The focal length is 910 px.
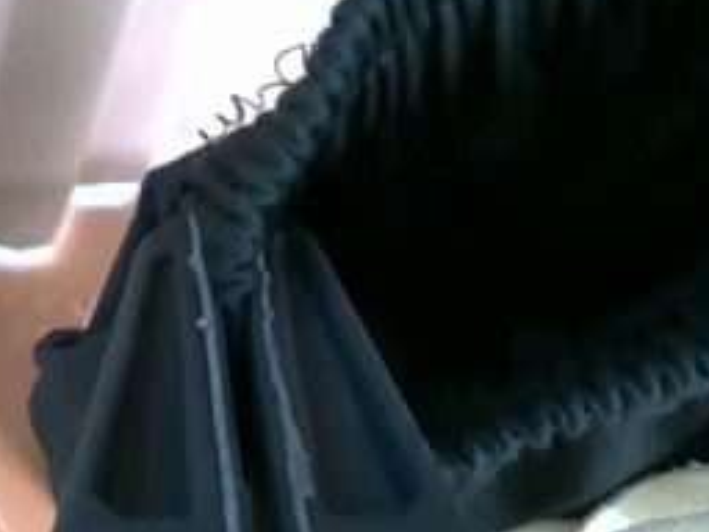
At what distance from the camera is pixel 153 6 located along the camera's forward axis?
35.80 inches

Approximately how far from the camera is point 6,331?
1216 mm

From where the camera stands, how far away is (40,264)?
129.3 centimetres

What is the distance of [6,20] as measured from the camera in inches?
30.58

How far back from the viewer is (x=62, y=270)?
51.34 inches

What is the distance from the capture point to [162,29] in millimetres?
959
